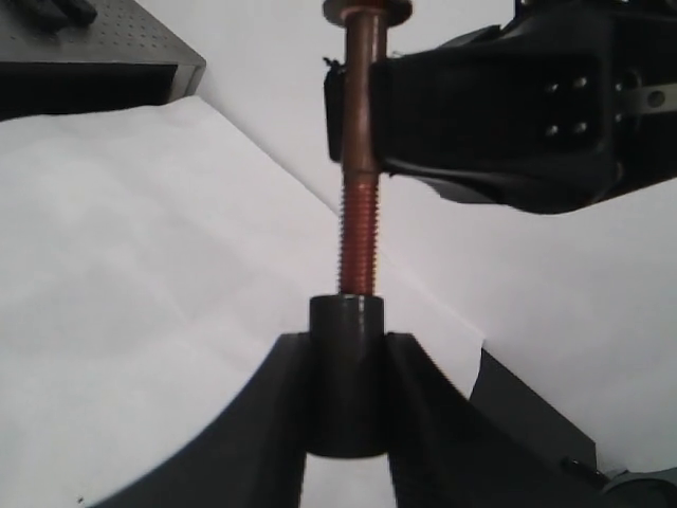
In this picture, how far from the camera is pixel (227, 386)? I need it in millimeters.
~470 millimeters.
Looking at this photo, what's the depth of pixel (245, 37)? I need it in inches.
~31.6 inches.
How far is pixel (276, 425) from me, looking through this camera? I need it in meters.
~0.079 meters.
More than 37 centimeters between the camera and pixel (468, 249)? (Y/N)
Y.
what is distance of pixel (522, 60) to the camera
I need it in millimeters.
~121 millimeters.
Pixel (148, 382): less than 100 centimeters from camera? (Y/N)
Y.
